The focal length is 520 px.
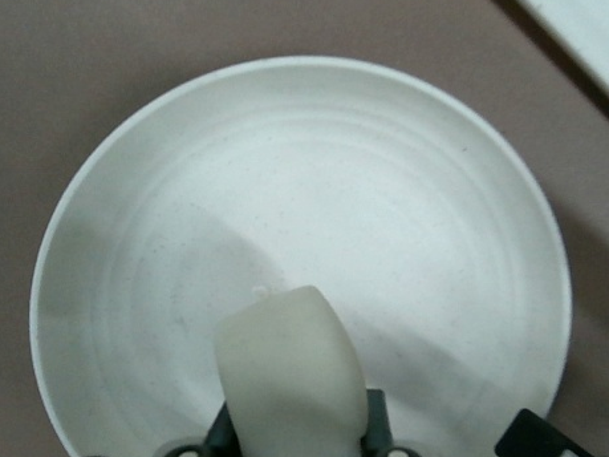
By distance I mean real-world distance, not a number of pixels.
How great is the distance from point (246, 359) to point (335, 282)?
0.076 metres

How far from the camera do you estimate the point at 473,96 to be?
7.85 inches

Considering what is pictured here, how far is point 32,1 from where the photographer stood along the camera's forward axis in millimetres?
189

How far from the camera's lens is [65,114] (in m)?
0.195

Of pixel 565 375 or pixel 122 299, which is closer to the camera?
pixel 122 299

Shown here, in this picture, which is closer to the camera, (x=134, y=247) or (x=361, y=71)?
(x=361, y=71)

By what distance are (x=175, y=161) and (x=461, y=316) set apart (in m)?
0.126

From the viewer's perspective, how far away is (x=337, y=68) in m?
0.171

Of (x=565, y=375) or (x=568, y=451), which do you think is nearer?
(x=568, y=451)

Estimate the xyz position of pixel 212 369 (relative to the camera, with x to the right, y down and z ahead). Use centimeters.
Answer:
(-3.7, 5.7, 20.8)

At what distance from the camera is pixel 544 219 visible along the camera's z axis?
6.97 inches

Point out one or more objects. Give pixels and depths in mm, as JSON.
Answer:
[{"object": "bun", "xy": [292, 417], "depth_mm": 129}]

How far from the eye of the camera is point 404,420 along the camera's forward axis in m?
0.211

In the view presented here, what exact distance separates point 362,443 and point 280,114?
0.113 metres

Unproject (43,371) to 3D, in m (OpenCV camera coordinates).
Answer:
(-0.089, 0.049, 0.179)

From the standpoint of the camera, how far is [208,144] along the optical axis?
189mm

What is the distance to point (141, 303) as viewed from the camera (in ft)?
0.655

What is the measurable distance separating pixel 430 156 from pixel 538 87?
5.6 centimetres
